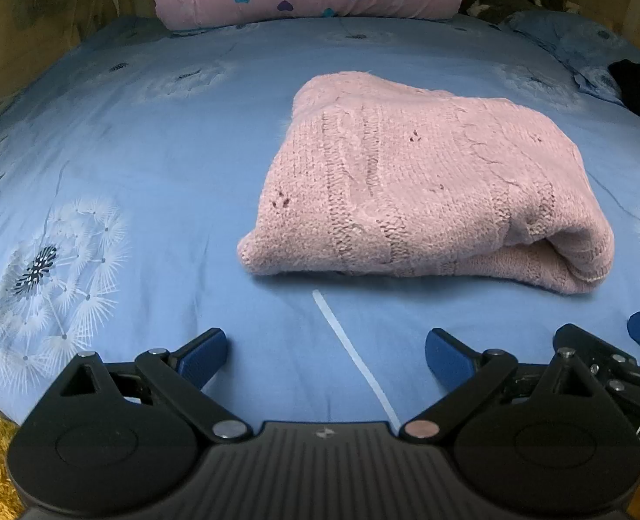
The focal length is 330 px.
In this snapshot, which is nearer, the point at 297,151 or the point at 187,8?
the point at 297,151

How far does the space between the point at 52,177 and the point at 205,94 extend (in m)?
0.236

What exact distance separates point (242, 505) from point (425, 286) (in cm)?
15.7

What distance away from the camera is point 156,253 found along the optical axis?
0.203 metres

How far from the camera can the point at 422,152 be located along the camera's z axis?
160 millimetres

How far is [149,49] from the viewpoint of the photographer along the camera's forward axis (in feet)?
2.235

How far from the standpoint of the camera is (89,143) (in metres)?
0.344

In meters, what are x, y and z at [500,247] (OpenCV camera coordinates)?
(0.090, -0.006, 0.145)

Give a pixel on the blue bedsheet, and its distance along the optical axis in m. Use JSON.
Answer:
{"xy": [153, 179], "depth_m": 0.263}

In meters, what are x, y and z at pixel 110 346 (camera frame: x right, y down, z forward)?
(-0.120, 0.049, 0.154)

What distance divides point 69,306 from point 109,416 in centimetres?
16.5

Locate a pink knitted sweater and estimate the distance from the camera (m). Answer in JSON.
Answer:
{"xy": [415, 188], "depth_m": 0.146}

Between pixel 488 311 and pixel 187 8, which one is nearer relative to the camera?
pixel 488 311

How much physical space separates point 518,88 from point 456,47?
22.9 cm

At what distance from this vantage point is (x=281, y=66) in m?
0.433

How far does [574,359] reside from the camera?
0.074 meters

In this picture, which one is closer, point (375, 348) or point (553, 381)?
point (553, 381)

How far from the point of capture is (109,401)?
6.1cm

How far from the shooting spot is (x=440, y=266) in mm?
163
